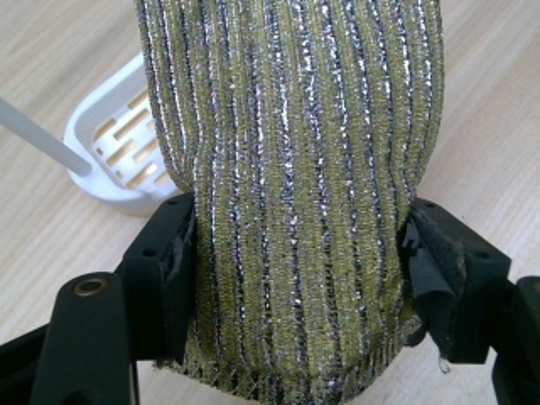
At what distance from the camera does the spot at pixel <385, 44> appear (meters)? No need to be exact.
0.08m

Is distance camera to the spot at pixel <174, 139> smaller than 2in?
No

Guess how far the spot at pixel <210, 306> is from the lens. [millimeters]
86mm

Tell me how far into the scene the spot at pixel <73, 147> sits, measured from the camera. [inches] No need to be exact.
7in

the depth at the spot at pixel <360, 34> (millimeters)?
82mm

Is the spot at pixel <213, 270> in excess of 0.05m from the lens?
Yes

